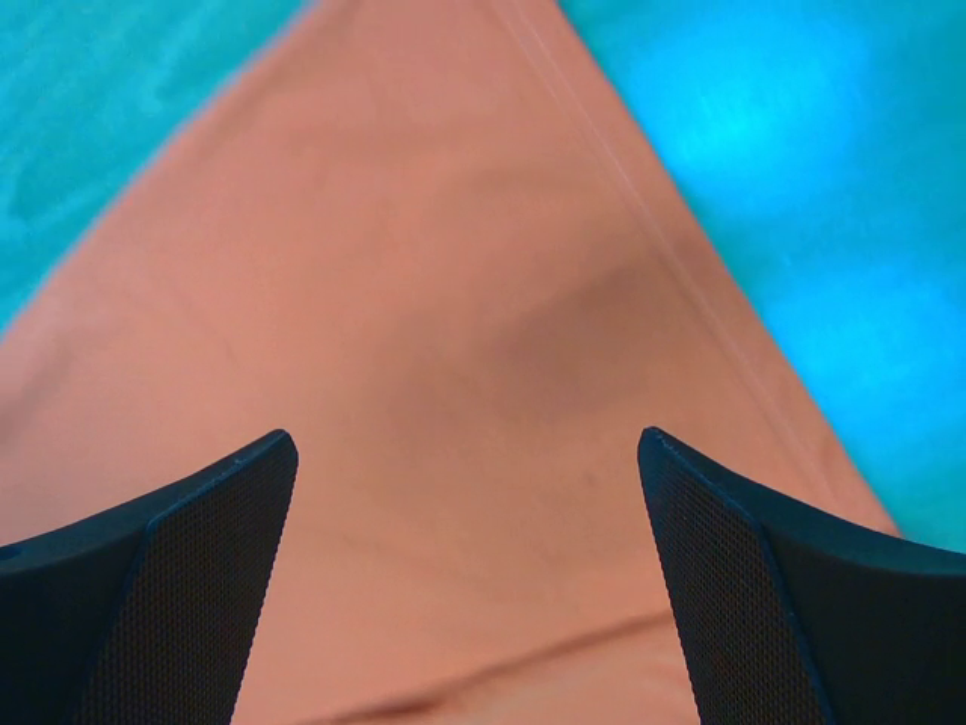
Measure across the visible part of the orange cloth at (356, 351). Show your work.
True size ≈ 32.8 cm
Endpoints: (161, 156), (686, 682)
Apparent size = √((686 - 161)² + (682 - 156)²) = 743 px
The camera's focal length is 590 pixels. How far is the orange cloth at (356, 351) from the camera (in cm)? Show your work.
Depth = focal length × true size / apparent size = 590 × 32.8 / 743 = 26.0 cm
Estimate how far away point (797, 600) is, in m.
0.073
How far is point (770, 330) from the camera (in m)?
0.214
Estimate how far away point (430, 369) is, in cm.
25.2
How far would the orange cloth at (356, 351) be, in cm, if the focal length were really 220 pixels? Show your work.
Depth = focal length × true size / apparent size = 220 × 32.8 / 743 = 9.7 cm
